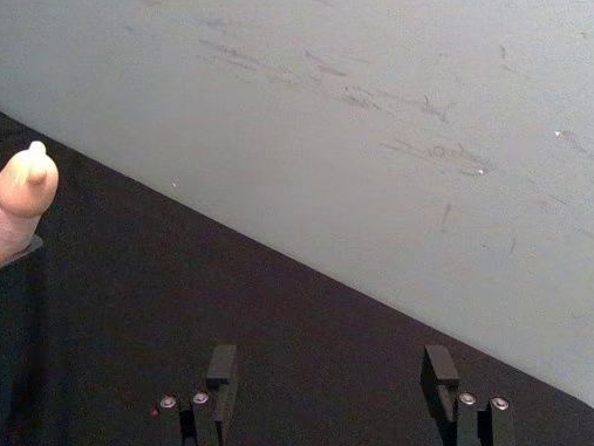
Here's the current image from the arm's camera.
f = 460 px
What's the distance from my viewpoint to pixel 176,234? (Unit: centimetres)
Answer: 42.1 cm.
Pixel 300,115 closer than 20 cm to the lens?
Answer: No.
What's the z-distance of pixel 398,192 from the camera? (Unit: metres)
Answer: 0.407 m.
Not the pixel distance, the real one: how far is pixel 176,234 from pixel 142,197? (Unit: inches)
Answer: 2.5 in.
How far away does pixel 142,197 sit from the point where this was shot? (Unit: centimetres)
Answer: 45.2 cm.
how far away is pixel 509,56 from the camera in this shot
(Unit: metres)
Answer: 0.341 m.
